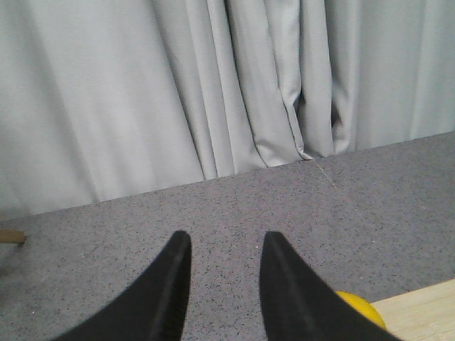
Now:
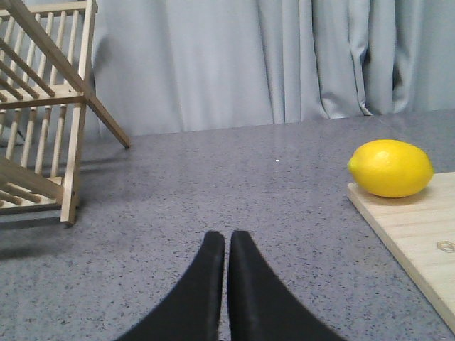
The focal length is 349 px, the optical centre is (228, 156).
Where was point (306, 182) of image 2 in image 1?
[240, 309]
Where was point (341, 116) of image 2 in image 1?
[279, 163]
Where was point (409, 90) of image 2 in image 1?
[349, 131]
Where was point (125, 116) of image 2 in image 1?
[16, 195]
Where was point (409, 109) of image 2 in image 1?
[351, 148]
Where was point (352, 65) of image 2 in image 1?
[286, 111]
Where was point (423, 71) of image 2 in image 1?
[363, 106]
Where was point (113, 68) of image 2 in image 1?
out of view
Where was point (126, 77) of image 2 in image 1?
[8, 152]
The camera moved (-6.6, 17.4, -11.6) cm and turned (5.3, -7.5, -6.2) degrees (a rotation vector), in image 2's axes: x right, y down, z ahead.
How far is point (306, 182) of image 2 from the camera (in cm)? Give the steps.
In image 1: (240, 309)
Lens distortion: small
Without the rotation = (240, 309) rotated by (-5.3, 7.5, 6.2) degrees = (268, 354)
Disparity in y = 354 - 182 = 172 px
Pixels from centre = 354 - 156 = 198 px
Depth = (focal length * move down - pixels from centre * move ahead) / disparity = (349 * 17.4 - 198 * (-11.6)) / 172 = (6072.6 - (-2296.8)) / 172 = 8369.4 / 172 = 48.7 cm
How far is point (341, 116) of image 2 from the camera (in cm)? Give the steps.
In image 1: (279, 163)
Lens distortion: small
Without the rotation = (279, 163) rotated by (-5.3, 7.5, 6.2) degrees = (324, 204)
Disparity in y = 204 - 116 = 88 px
Pixels from centre = 204 - 156 = 48 px
Depth = (focal length * move down - pixels from centre * move ahead) / disparity = (349 * 17.4 - 48 * (-11.6)) / 88 = (6072.6 - (-556.8)) / 88 = 6629.4 / 88 = 75.3 cm
